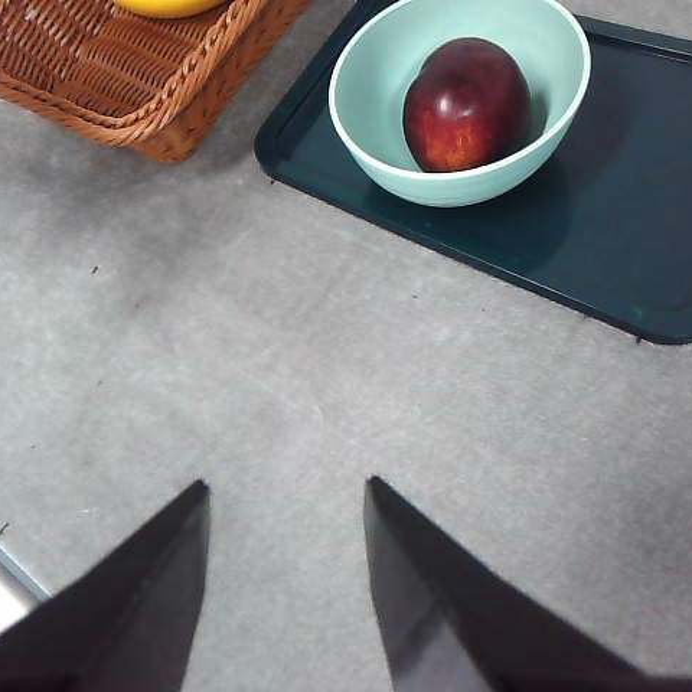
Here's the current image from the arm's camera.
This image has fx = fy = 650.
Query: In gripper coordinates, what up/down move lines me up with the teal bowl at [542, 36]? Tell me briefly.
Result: Go 9.7 centimeters up.
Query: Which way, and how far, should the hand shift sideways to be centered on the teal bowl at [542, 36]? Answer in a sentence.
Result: The sideways correction needed to align the end effector with the teal bowl at [542, 36] is 12.8 centimeters to the right.
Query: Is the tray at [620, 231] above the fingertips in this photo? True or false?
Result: True.
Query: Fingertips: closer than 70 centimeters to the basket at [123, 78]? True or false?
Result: True
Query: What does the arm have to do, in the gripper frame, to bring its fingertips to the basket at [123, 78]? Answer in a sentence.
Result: Move 11.3 centimeters to the left, 8.0 centimeters up and 39.2 centimeters forward.
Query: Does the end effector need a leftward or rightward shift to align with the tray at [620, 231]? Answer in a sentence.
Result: To reach the tray at [620, 231], the hand has to go right.
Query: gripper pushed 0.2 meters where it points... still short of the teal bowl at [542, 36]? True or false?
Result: True
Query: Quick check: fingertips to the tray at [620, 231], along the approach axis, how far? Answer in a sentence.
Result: The tray at [620, 231] lies ahead of the gripper tips, along the gripper axis, by 20.9 centimeters.
